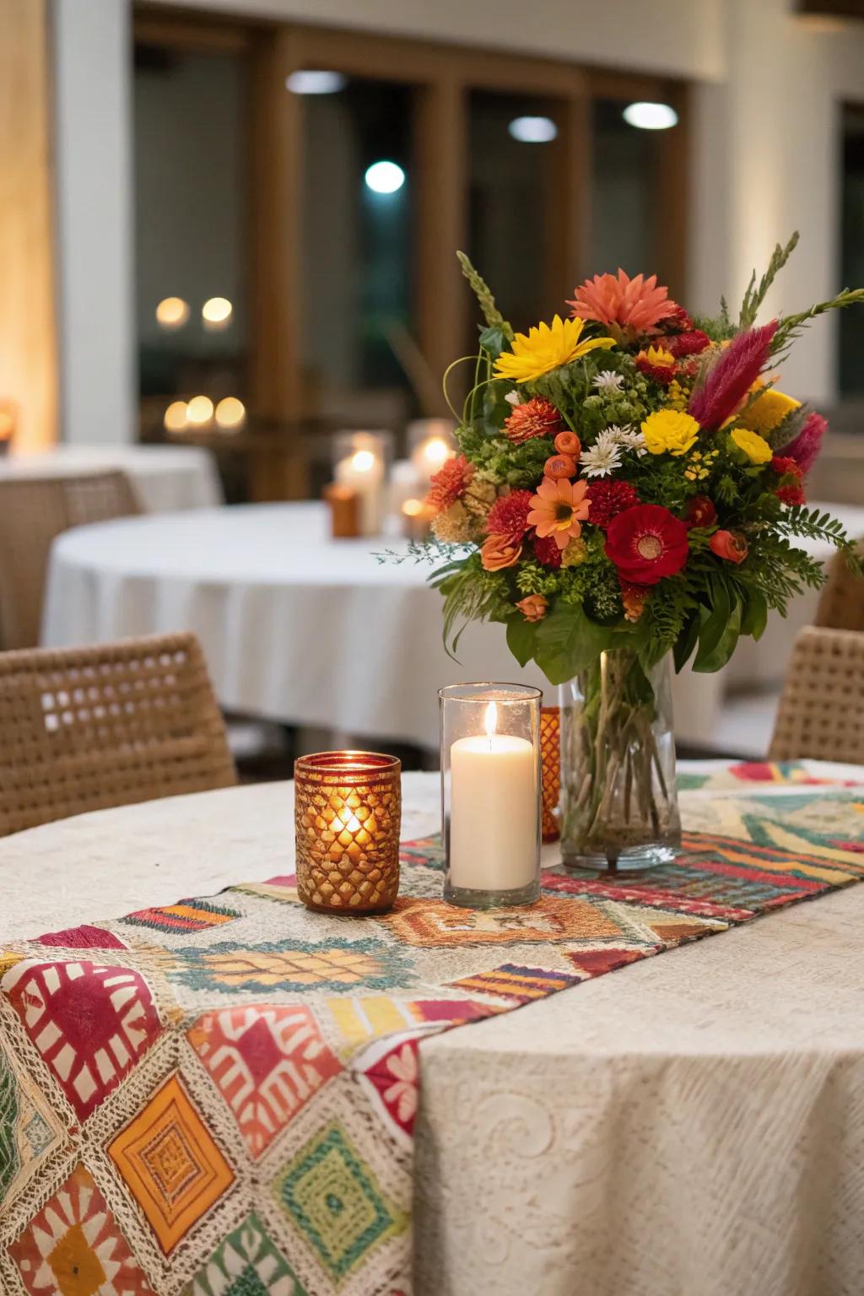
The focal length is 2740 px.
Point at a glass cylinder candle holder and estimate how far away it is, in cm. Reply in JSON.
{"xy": [490, 795], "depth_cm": 213.4}
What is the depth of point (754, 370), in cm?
214.1
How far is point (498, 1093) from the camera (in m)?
1.90
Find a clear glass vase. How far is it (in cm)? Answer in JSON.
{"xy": [618, 765], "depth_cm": 223.7}
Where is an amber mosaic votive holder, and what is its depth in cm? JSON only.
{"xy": [348, 831], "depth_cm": 212.4}
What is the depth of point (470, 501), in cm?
221.0
